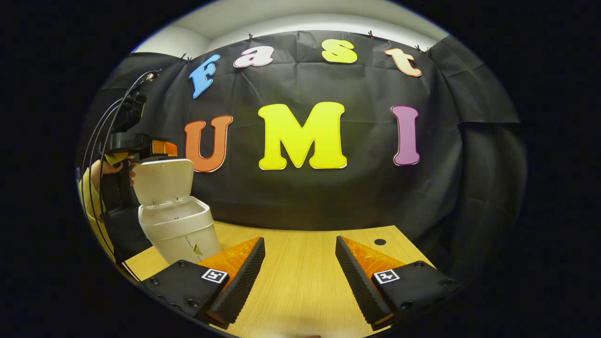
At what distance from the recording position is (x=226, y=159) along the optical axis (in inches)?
24.59

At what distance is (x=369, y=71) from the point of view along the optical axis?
0.558 m

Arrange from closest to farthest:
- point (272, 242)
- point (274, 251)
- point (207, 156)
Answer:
point (274, 251)
point (272, 242)
point (207, 156)

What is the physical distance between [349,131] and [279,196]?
0.413 metres

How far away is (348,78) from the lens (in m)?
0.567

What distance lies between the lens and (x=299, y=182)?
0.597m

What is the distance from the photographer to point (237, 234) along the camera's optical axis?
23.45 inches

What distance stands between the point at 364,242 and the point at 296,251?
274mm

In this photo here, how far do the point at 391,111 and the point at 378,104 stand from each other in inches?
2.57

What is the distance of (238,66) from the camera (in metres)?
0.612

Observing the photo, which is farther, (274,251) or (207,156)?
(207,156)

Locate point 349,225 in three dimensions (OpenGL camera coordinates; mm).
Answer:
(221, -288, -614)

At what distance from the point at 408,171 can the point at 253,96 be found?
2.612ft

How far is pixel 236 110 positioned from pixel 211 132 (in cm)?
17.4

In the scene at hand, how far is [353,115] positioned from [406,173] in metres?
0.367

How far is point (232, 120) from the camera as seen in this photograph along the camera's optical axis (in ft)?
2.035

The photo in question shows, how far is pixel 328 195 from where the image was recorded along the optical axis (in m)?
0.594

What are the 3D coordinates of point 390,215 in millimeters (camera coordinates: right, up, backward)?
(417, -241, -587)

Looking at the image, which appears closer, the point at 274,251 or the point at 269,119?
the point at 274,251

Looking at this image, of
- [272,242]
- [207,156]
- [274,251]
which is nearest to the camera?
[274,251]

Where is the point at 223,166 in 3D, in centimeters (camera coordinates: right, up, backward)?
(-35.0, 1.6, -62.7)

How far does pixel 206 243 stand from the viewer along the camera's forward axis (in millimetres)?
291
